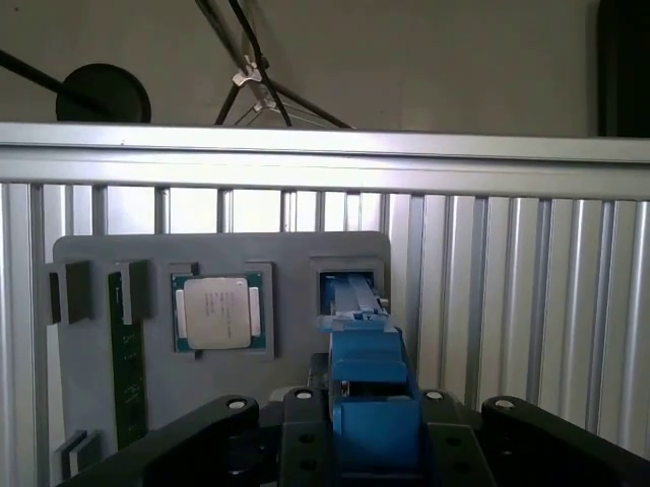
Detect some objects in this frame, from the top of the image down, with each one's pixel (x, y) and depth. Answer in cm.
1. black round base: [127, 100]; 103.0 cm
2. black tripod stand: [303, 108]; 98.3 cm
3. green RAM module: [130, 407]; 23.1 cm

